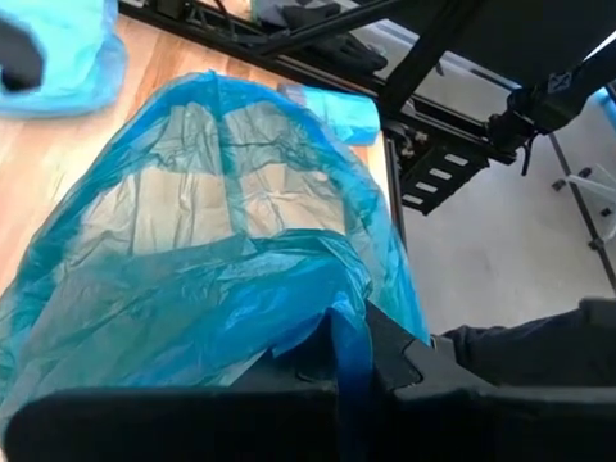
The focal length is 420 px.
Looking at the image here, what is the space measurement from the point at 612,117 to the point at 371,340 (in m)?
3.882

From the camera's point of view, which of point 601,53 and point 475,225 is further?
point 475,225

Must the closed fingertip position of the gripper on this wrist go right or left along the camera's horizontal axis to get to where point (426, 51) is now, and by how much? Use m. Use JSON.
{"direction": "right", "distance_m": 0.162}

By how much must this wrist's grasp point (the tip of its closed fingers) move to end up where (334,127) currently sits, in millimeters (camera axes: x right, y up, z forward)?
(28, 165, 477)

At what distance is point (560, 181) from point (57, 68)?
250.0 centimetres

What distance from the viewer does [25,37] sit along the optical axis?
15.1 cm

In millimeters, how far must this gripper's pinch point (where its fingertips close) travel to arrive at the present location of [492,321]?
1643

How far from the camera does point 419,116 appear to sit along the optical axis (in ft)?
2.319

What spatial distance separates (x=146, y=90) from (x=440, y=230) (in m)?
1.424

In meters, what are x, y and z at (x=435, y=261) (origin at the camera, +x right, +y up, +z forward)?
(0.489, -0.116, 1.607)

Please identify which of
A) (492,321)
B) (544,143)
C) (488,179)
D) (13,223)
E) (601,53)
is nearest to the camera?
(13,223)

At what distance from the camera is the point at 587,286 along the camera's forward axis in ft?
6.376

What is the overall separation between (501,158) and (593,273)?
5.407 feet

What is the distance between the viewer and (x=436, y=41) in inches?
23.12

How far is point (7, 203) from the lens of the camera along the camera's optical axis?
0.377 meters

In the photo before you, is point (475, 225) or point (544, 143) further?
point (544, 143)

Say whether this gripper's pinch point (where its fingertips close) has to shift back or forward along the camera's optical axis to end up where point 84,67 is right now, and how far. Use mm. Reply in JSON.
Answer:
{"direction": "forward", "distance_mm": 320}

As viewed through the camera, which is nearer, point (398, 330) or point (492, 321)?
point (398, 330)

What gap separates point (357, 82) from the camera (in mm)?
676

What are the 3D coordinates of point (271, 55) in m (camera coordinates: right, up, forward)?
(-0.055, 0.260, 0.618)

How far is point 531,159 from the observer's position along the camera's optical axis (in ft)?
7.731

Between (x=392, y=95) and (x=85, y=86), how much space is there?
442 millimetres

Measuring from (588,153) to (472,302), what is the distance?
1802mm

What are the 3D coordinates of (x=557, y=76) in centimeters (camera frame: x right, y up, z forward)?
(40.0, 24.8, 67.3)

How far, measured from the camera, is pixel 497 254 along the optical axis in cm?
178.6

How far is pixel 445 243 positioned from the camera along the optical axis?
1.688 m

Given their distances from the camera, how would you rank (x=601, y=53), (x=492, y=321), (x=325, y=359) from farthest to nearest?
(x=492, y=321) → (x=601, y=53) → (x=325, y=359)
